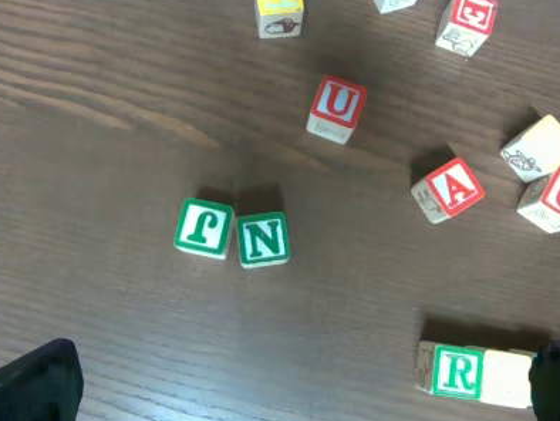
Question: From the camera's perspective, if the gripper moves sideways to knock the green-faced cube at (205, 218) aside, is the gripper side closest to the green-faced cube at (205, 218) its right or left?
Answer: left

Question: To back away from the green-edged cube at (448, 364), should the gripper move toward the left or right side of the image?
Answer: left

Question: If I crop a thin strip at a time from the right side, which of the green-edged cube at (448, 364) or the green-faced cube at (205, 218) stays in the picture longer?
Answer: the green-faced cube

